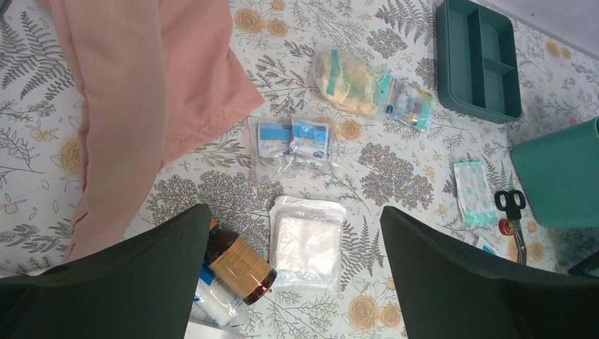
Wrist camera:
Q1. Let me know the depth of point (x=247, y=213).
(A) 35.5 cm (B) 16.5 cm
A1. (A)

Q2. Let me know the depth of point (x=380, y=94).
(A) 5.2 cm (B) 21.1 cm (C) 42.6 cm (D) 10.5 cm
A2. (C)

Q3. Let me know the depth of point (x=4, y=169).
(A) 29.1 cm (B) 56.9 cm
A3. (A)

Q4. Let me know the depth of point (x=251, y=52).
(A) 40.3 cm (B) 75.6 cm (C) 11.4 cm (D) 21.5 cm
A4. (A)

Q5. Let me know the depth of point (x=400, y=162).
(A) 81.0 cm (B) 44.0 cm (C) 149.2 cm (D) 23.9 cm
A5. (B)

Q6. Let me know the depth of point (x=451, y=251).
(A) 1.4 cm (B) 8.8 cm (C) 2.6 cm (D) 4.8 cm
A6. (B)

